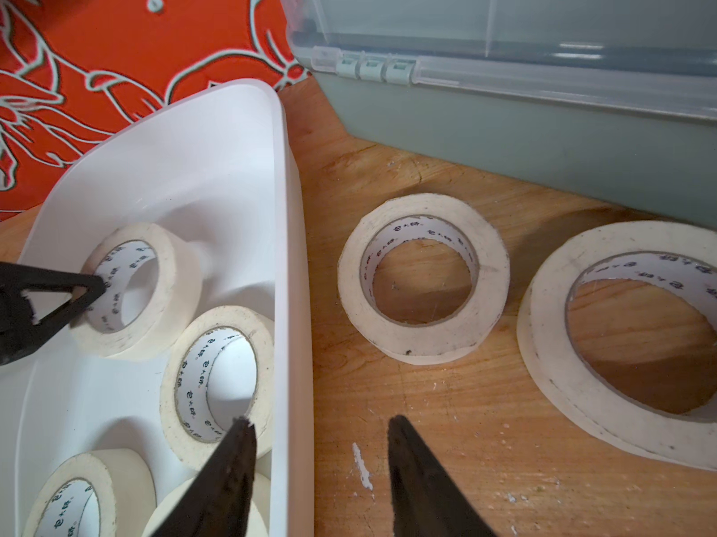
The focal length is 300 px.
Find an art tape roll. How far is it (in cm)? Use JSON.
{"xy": [643, 250], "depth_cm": 17.1}
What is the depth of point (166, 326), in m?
0.26
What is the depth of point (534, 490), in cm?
17.7
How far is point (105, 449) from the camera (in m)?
0.27
